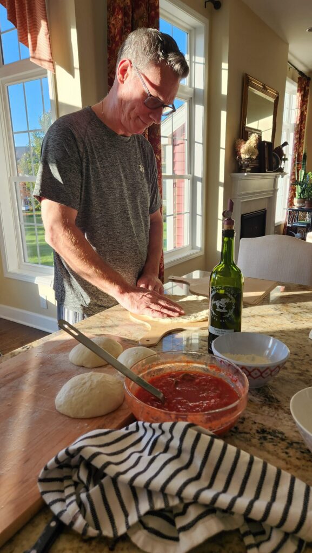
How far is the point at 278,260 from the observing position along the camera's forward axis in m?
1.87

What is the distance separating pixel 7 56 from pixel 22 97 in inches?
12.8

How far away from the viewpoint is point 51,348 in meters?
1.02

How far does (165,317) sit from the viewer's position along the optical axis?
1186 mm

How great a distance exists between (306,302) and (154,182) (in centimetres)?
91

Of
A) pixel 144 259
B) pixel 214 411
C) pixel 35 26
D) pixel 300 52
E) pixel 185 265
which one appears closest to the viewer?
pixel 214 411

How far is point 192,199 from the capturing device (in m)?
3.93

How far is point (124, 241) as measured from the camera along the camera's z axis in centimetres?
154

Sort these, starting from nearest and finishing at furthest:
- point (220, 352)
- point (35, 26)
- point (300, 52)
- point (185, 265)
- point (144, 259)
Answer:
point (220, 352), point (144, 259), point (35, 26), point (185, 265), point (300, 52)

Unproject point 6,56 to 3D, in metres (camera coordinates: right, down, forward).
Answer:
(-1.20, -1.77, 2.86)

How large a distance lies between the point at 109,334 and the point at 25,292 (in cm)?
236

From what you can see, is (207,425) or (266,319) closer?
(207,425)

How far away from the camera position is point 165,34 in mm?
1317

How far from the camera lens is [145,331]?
3.74 ft

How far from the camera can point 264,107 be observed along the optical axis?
452cm

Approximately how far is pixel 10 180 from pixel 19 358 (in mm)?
2585

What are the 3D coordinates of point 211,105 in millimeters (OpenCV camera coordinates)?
(575, -1791, 3707)

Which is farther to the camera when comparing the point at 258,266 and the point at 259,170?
the point at 259,170

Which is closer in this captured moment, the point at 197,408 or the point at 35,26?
the point at 197,408

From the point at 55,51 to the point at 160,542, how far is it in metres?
2.71

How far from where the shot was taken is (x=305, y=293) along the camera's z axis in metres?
1.48

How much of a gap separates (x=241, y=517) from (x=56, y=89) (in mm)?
2669

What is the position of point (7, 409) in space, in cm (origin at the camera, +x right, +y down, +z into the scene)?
(-31, 28, 75)
